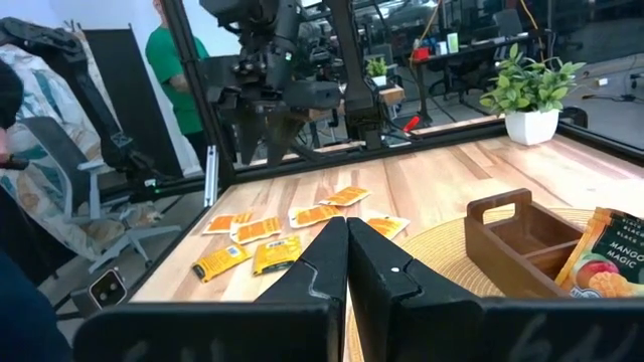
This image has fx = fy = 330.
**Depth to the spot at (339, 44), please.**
Approximately 0.653 meters.

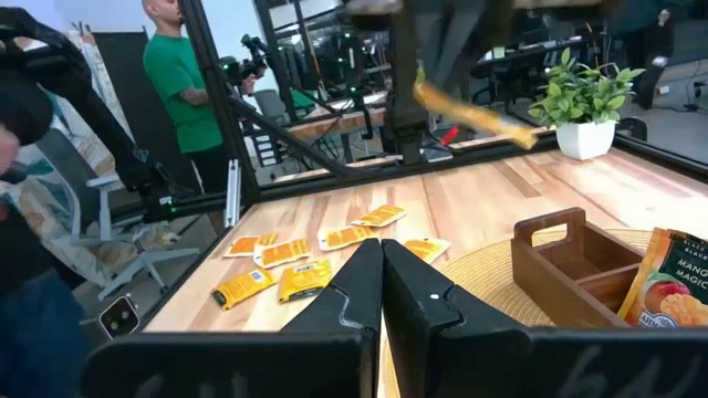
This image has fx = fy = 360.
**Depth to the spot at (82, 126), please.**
Approximately 2.578 meters.

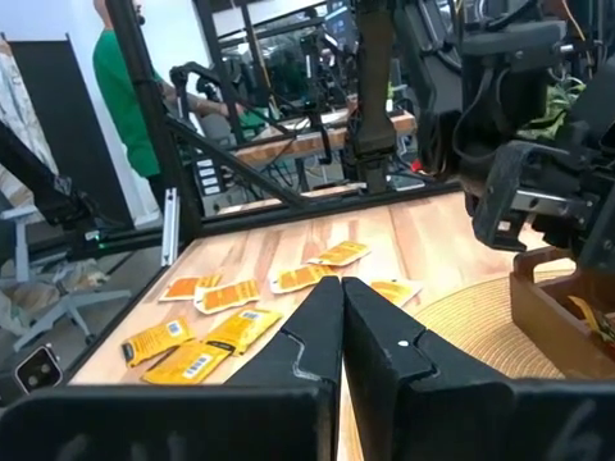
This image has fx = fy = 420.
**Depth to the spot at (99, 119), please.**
Approximately 3.501 meters.

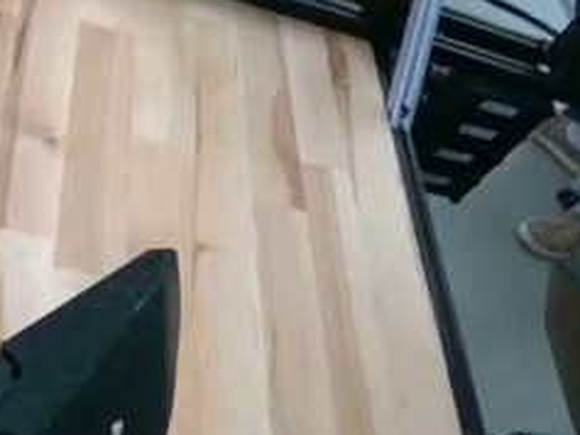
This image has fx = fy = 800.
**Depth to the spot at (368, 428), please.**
Approximately 0.509 meters.

